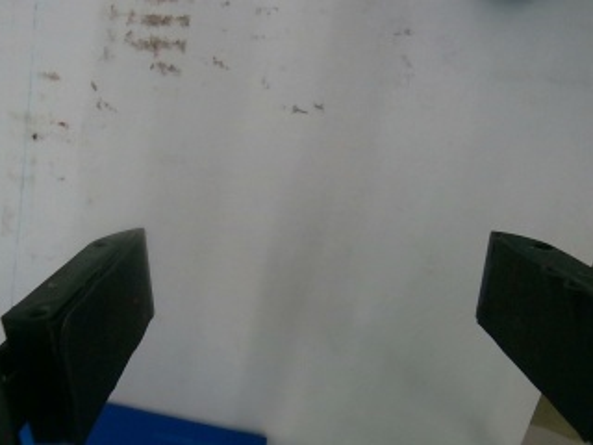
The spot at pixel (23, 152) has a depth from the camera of 202mm.
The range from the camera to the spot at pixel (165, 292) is 215mm.
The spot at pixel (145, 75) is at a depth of 194mm.
